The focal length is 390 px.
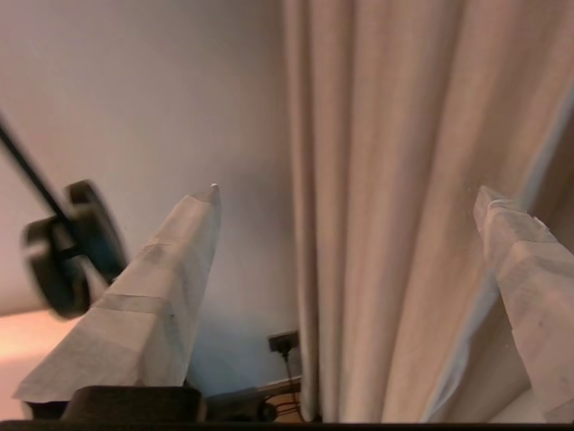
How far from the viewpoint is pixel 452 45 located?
0.23 m

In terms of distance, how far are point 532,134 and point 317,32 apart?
0.22m

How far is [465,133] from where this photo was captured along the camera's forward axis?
0.23m

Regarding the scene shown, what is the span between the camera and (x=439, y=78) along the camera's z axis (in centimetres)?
24.0

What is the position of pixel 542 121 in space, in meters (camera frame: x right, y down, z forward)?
(0.139, -0.051, 0.200)

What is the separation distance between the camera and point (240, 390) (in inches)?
50.87

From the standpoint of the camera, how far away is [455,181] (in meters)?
0.26

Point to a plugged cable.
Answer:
(283, 343)

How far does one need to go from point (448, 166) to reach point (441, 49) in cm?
7.4

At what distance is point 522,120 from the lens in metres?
0.21

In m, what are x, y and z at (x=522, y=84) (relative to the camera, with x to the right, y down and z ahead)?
(0.130, -0.072, 0.203)

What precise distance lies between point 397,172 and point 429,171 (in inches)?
0.91

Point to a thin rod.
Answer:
(36, 177)

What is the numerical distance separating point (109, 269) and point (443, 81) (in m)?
0.44

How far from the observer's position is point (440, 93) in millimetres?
245

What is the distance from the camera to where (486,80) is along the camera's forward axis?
0.21 m

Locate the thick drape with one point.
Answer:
(388, 180)
